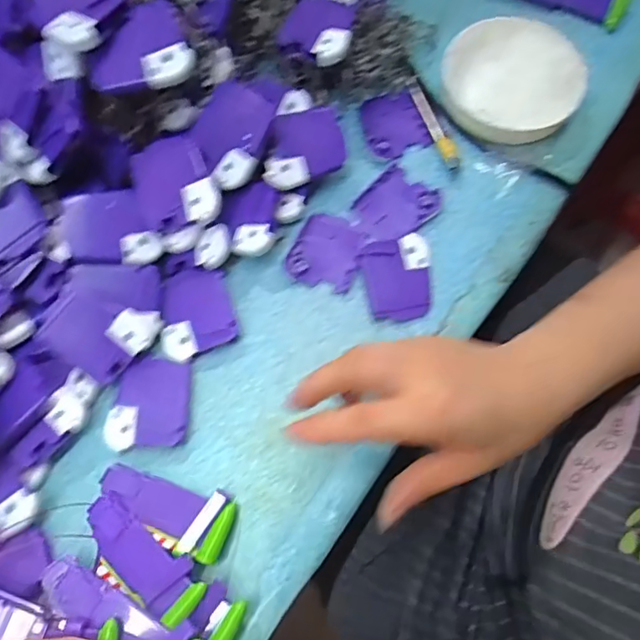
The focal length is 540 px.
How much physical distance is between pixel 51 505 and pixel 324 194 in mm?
289

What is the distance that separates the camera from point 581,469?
345 mm

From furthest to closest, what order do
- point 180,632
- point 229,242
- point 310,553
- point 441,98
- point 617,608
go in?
point 441,98 → point 229,242 → point 310,553 → point 180,632 → point 617,608

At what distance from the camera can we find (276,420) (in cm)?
37.0

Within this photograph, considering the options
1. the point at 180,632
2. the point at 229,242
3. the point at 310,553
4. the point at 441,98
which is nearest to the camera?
the point at 180,632

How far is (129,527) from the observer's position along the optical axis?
0.336 m

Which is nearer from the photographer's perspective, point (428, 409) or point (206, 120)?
point (428, 409)

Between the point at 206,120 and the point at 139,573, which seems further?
the point at 206,120

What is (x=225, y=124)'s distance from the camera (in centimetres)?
37.3

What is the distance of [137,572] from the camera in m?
0.325

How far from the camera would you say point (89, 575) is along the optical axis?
318 millimetres

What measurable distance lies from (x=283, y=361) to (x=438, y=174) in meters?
0.189

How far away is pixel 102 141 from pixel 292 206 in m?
0.138

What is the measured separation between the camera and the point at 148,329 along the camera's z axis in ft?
1.215

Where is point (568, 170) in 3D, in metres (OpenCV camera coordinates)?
(0.197, -0.119, 0.423)

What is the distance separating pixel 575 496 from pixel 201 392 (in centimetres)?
25.2

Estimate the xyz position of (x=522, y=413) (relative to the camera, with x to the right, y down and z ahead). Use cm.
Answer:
(10.9, 5.0, 28.7)

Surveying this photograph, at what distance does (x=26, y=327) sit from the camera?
35.5cm

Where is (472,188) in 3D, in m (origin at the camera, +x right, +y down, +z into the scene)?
(0.118, -0.102, 0.414)

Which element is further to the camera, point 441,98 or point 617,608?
point 441,98

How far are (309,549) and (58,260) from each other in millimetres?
254

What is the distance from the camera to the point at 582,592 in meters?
0.288

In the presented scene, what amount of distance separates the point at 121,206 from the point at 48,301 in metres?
0.080
